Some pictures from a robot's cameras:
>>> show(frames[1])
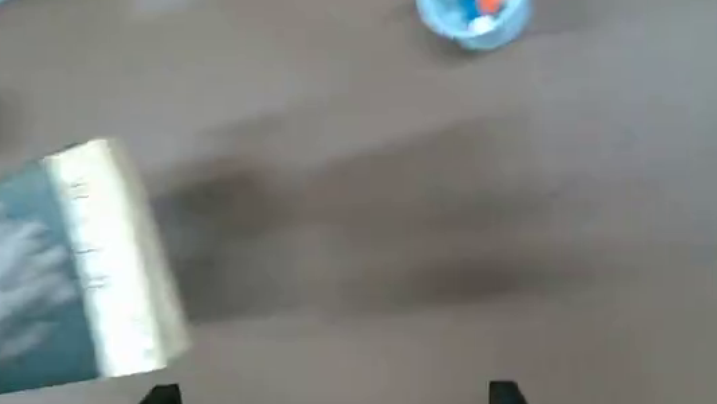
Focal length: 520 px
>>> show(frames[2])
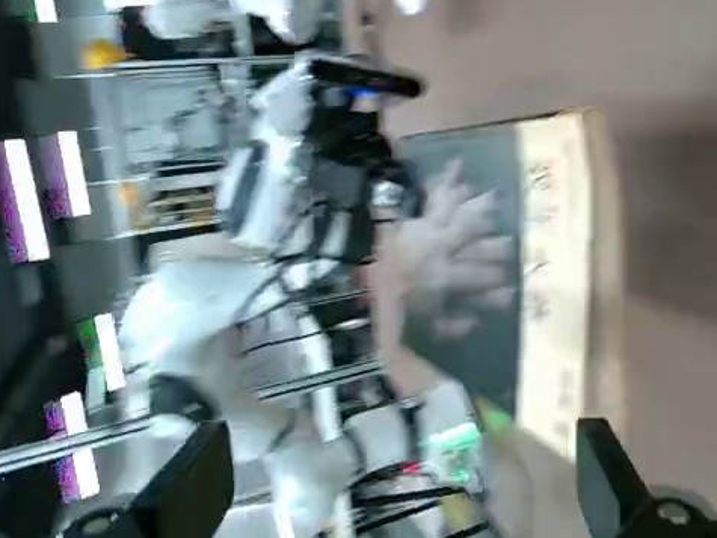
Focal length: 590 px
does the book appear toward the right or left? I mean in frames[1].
Left.
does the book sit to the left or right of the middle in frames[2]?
Right.
